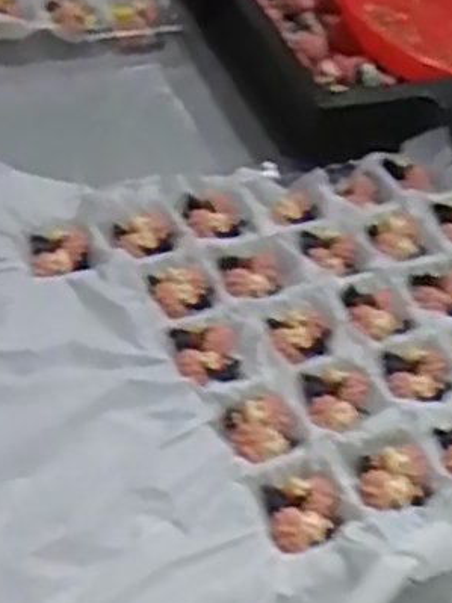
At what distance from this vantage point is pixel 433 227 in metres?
0.52

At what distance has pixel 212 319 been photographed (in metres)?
0.45

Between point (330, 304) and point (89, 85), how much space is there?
0.30 m

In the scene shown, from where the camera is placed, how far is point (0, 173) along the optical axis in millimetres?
486

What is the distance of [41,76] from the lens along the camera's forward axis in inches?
25.94

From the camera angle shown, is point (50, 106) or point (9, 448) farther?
point (50, 106)

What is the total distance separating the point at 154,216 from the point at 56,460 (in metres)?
0.18

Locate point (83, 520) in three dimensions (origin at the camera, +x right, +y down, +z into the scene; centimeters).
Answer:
(-5.8, 8.8, 34.5)

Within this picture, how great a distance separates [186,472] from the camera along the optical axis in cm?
37.3

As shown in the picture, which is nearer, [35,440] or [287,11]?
[35,440]

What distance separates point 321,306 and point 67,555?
191mm

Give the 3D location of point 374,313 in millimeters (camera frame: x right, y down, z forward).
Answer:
(76, 7, 455)

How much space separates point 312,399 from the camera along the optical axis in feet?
1.37

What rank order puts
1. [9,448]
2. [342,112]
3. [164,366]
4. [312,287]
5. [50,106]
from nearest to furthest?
1. [9,448]
2. [164,366]
3. [312,287]
4. [342,112]
5. [50,106]

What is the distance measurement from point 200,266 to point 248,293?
0.03 m

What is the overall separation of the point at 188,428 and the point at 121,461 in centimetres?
3.7

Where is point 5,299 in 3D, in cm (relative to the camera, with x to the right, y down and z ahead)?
(-11.0, 0.0, 44.1)

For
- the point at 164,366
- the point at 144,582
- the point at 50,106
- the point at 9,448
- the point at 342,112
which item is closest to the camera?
the point at 144,582

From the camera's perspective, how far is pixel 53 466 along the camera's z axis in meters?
0.36

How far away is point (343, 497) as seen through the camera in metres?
0.38

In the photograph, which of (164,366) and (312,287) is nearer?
(164,366)

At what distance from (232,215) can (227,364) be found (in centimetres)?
11.3

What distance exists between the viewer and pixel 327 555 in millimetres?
353
